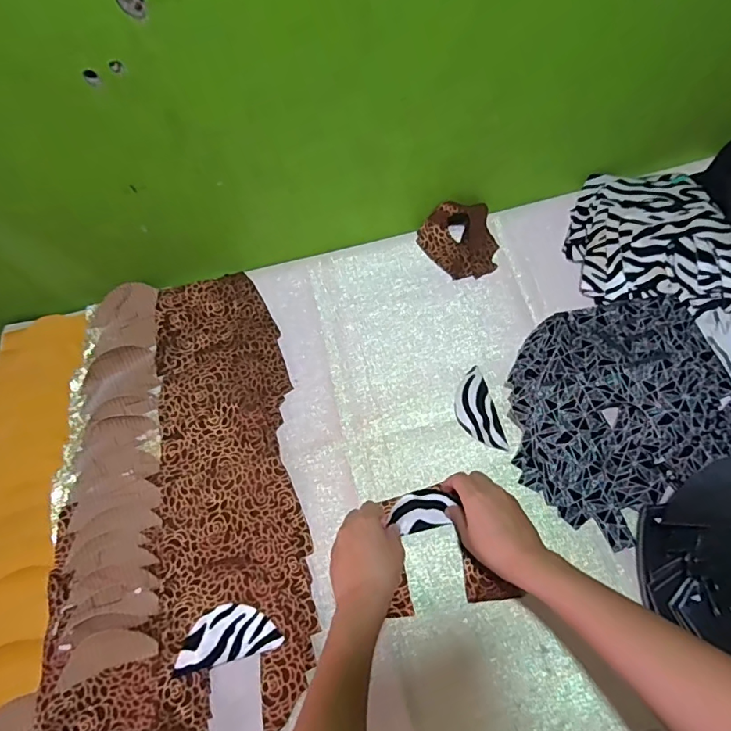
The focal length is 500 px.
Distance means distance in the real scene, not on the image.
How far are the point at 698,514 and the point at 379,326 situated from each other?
398 millimetres

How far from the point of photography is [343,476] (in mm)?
567

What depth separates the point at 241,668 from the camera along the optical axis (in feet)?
1.62

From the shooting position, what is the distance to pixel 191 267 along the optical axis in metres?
0.69

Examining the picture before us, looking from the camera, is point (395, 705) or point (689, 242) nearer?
point (395, 705)

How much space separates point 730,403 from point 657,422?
80mm

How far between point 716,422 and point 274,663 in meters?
0.52

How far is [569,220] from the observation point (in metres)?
0.67

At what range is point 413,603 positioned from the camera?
1.640 feet

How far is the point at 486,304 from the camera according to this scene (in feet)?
2.08

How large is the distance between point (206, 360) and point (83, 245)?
19.8 cm

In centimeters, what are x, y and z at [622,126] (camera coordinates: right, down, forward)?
(32.2, -29.9, 61.7)

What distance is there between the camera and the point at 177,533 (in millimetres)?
553

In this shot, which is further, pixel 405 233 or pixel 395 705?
pixel 405 233

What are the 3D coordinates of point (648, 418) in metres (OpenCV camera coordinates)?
(0.308, 0.058, 0.530)

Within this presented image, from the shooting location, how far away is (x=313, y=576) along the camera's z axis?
0.53m

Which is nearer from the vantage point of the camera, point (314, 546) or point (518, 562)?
point (518, 562)

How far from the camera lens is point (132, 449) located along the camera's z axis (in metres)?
0.60

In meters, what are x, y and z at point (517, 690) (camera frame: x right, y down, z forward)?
(0.143, 0.307, 0.461)

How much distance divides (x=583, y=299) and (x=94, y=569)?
0.64 m

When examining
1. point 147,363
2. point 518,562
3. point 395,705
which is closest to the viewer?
point 518,562

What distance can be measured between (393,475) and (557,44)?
1.674 ft

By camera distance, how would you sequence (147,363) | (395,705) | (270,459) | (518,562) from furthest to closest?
(147,363), (270,459), (395,705), (518,562)
